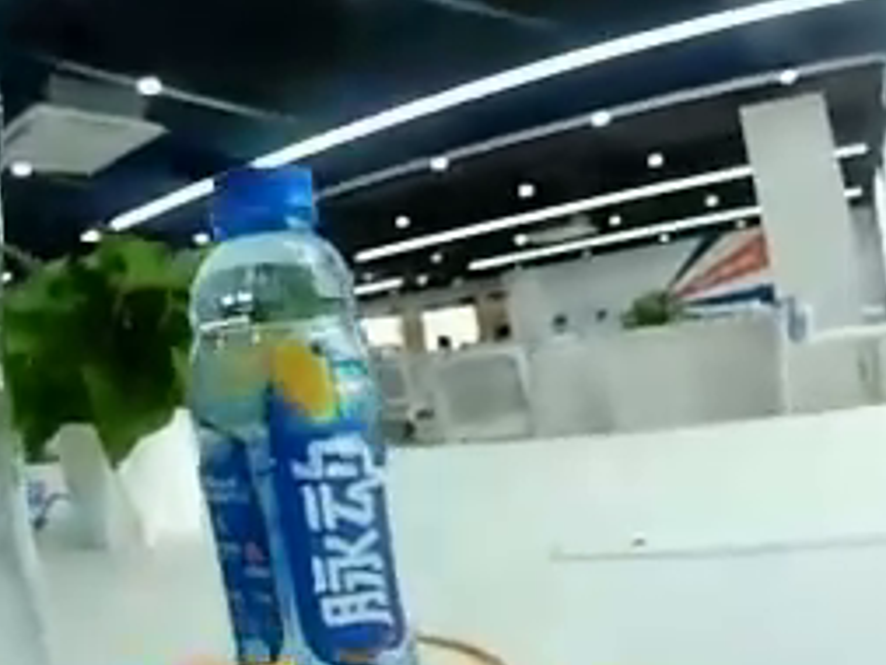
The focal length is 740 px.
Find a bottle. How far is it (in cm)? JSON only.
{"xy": [281, 393], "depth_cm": 23.8}
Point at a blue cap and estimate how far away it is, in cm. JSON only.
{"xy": [260, 201], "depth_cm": 25.9}
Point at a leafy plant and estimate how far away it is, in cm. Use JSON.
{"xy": [96, 330], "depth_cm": 61.5}
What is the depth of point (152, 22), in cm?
326.8
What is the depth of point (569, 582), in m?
0.430
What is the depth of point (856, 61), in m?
4.345
